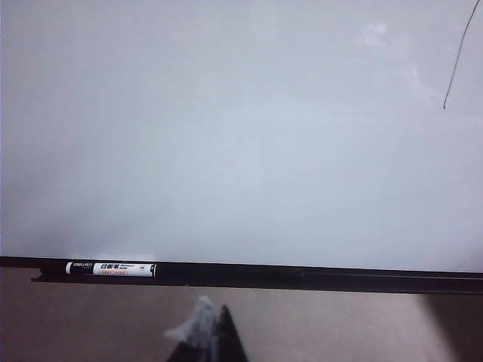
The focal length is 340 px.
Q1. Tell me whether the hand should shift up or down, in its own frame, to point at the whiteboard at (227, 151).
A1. Down

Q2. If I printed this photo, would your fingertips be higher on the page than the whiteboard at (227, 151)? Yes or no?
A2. No

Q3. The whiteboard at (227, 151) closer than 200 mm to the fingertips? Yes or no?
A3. No

